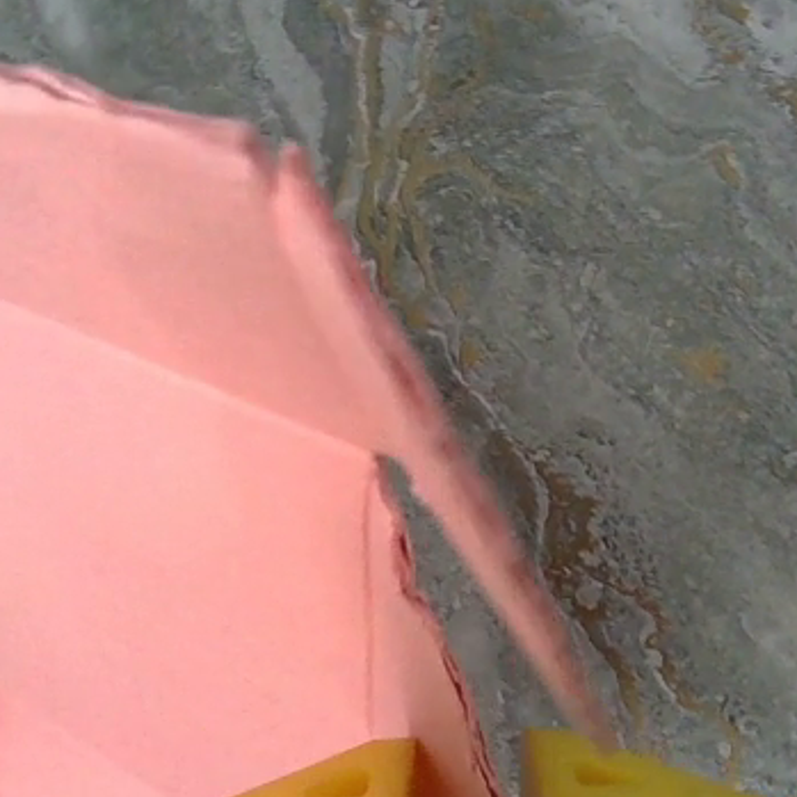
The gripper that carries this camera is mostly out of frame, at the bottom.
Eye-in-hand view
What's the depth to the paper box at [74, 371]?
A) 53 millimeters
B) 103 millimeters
B
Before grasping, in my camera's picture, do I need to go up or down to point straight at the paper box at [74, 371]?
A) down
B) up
B
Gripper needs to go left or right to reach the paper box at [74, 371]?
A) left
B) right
A
